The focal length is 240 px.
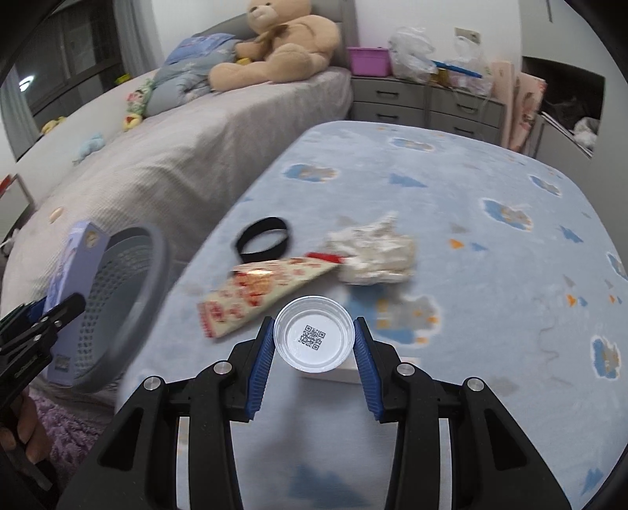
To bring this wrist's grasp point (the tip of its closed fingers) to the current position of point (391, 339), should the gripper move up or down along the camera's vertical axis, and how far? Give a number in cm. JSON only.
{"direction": "down", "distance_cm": 2.2}

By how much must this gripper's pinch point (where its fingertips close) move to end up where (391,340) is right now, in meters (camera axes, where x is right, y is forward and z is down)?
(0.057, 0.042, 0.023)

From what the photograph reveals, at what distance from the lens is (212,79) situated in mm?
861

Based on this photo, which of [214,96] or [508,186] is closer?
[508,186]

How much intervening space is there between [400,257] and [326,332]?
3.48 inches

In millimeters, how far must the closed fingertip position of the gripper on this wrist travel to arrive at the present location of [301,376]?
57

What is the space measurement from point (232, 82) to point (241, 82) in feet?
0.162

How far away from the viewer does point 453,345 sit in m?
0.159

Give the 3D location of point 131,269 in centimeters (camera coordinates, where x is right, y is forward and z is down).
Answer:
(-32.9, 34.2, 1.2)

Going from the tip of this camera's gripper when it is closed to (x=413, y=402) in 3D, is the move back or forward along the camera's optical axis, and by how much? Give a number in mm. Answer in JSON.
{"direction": "back", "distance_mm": 71}

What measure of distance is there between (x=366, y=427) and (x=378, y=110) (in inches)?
59.45

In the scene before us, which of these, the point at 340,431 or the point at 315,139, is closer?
the point at 340,431

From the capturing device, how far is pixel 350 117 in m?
1.282

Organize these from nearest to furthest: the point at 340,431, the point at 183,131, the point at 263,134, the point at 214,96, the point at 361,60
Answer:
the point at 340,431, the point at 183,131, the point at 263,134, the point at 214,96, the point at 361,60

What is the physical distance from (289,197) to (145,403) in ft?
0.924

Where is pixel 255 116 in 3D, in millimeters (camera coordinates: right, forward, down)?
(-171, 590, -422)

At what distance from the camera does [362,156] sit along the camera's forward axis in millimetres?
361

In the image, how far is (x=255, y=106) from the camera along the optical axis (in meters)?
0.588

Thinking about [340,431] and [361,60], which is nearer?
[340,431]

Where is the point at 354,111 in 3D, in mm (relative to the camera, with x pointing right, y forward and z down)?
(244, 1250, -922)

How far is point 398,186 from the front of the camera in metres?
0.298

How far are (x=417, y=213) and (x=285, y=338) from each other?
0.712ft

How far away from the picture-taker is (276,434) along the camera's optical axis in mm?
134

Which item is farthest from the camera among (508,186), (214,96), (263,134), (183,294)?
(214,96)

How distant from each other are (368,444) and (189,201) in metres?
0.535

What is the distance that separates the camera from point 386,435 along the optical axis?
125mm

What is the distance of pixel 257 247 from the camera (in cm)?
25.0
